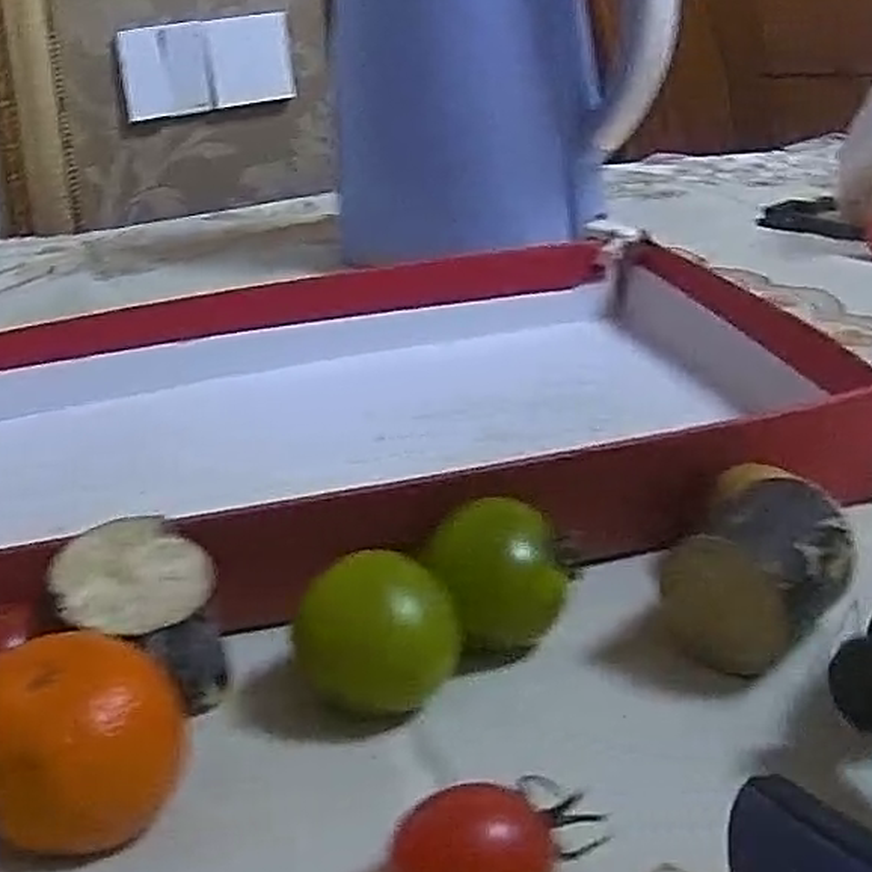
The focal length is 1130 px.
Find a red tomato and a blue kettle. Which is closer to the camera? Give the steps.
Red tomato: at (472, 851), depth ≈ 17.0 cm
Blue kettle: at (482, 122), depth ≈ 53.5 cm
Compare the depths: 17.0 < 53.5
Closer: red tomato
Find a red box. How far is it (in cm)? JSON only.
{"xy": [297, 423], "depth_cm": 38.8}
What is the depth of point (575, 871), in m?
0.19
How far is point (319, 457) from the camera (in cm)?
35.9
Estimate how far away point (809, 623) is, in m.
0.23
